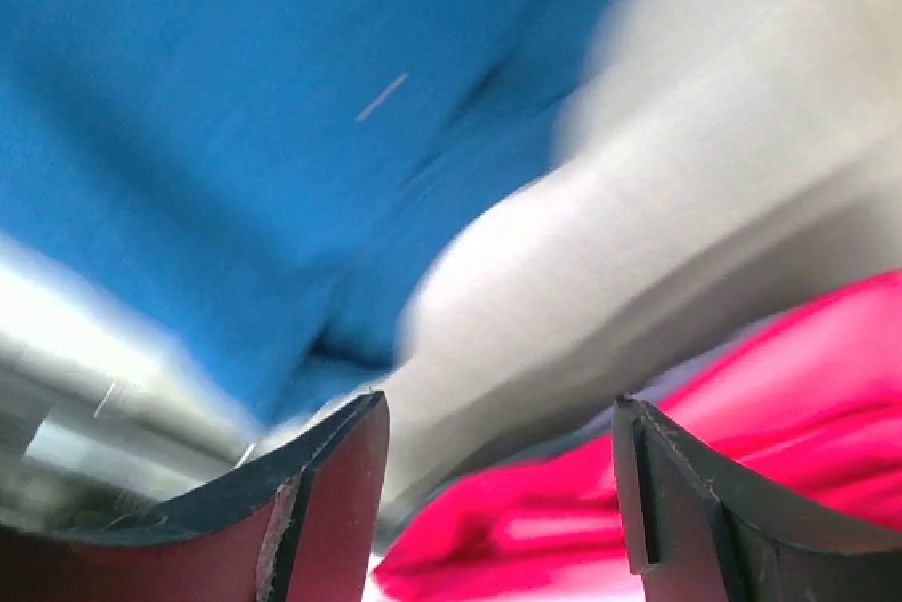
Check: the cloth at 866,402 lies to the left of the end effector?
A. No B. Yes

A.

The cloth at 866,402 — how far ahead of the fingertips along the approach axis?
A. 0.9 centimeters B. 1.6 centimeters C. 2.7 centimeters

C.

